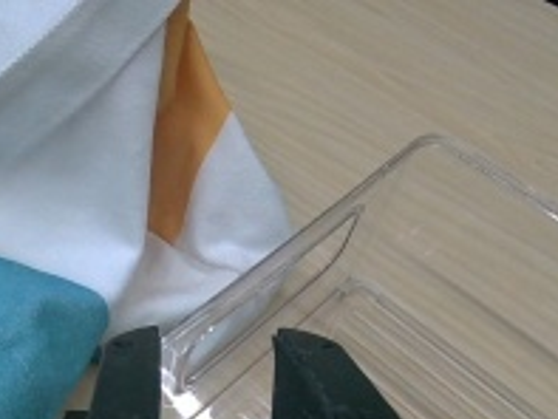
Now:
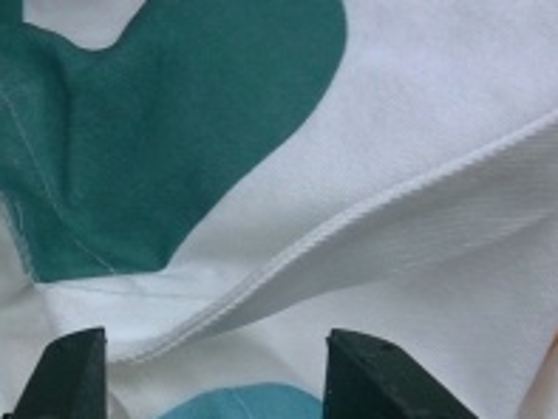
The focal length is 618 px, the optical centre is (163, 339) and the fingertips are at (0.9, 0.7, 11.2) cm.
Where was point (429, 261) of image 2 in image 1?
[33, 138]
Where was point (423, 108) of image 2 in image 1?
[18, 40]
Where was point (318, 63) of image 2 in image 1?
out of view
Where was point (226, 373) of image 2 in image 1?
out of view
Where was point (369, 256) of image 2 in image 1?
out of view
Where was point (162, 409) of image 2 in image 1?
out of view
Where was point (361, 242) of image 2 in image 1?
out of view
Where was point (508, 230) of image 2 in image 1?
[76, 105]
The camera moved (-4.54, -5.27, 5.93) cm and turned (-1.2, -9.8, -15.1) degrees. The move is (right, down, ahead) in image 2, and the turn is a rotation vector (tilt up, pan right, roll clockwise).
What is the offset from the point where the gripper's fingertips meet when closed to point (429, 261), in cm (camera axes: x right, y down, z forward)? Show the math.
Match in image 1: (33, 138)
Lens distortion: small
Without the rotation = (33, 138) rotated by (1.2, 9.8, 15.1) degrees = (197, 114)
Shift in x = 197 − 429 = -232 px
Pixels from centre = 197 − 163 = 34 px
Depth = (focal length × move right − pixels from centre × move ahead) ÷ shift = (618 × (-4.54) − 34 × 5.93) ÷ (-232) = (-2805.72 − 201.62) ÷ (-232) = -3007.34 ÷ (-232) = 13.0 cm
Right of the camera = (x − centre x) × depth ÷ focal length = (429 − 163) × 13.0 ÷ 618 = 5.6 cm
Down from the camera = (y − centre y) × depth ÷ focal length = (261 − 339) × 13.0 ÷ 618 = -1.6 cm
From the fingertips = (right, down, depth) − fingertips = (5.6, -1.6, 13.0) − (0.9, 0.7, 11.2) = (4.7, -2.3, 1.8) cm
Between the fingers? no
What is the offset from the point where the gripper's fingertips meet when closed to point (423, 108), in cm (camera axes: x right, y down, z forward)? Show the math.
Match in image 1: (18, 40)
Lens distortion: small
Without the rotation = (18, 40) rotated by (1.2, 9.8, 15.1) degrees = (208, 15)
Shift in x = 208 − 423 = -215 px
Pixels from centre = 208 − 163 = 45 px
Depth = (focal length × move right − pixels from centre × move ahead) ÷ shift = (618 × (-4.54) − 45 × 5.93) ÷ (-215) = (-2805.72 − 266.85) ÷ (-215) = -3072.57 ÷ (-215) = 14.3 cm
Right of the camera = (x − centre x) × depth ÷ focal length = (423 − 163) × 14.3 ÷ 618 = 6.0 cm
Down from the camera = (y − centre y) × depth ÷ focal length = (108 − 339) × 14.3 ÷ 618 = -5.3 cm
From the fingertips = (right, down, depth) − fingertips = (6.0, -5.3, 14.3) − (0.9, 0.7, 11.2) = (5.1, -6.0, 3.1) cm
Between the fingers? no
